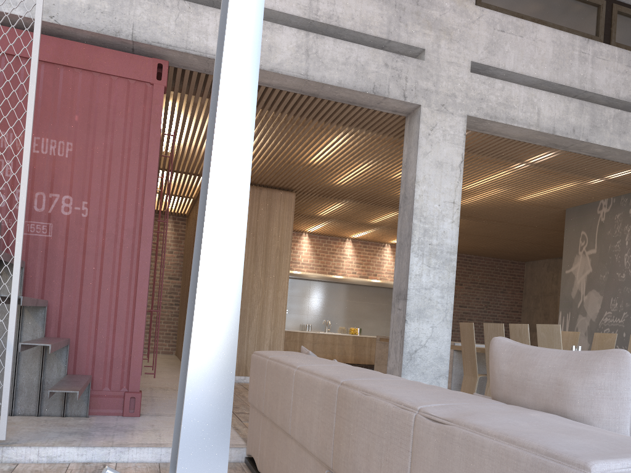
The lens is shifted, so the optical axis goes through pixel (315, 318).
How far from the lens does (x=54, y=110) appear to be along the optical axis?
4449 mm

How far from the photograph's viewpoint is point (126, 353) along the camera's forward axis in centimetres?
463

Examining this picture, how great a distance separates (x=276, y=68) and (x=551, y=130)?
10.00 ft

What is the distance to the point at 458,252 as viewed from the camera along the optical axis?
14.5 meters

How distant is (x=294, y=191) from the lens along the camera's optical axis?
9.17 meters

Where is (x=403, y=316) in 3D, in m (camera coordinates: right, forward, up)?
(0.87, 5.36, 0.01)

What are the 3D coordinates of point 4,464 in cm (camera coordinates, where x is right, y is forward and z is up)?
(-191, 332, -90)

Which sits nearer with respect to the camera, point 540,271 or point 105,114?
point 105,114

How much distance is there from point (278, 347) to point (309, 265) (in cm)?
468

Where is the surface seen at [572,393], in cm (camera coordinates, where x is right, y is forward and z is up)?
(67, 141, -20)

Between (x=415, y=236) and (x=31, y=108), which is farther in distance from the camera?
(x=415, y=236)

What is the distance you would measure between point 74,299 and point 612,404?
4203 millimetres

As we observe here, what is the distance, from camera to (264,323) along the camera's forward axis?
8851 mm

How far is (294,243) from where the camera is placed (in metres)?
13.1

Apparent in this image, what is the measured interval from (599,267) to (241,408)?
5.88m

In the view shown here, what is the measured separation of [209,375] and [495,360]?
1.12 metres

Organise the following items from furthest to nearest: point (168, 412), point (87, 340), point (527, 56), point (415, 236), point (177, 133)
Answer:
point (177, 133)
point (527, 56)
point (415, 236)
point (168, 412)
point (87, 340)

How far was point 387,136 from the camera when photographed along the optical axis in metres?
6.33

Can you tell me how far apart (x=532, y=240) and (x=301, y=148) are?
707cm

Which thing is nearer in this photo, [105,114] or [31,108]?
[31,108]

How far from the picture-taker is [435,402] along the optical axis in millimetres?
1607

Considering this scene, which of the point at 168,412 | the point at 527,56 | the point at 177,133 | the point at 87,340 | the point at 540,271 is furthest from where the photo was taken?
the point at 540,271

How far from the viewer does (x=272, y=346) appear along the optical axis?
29.2 ft
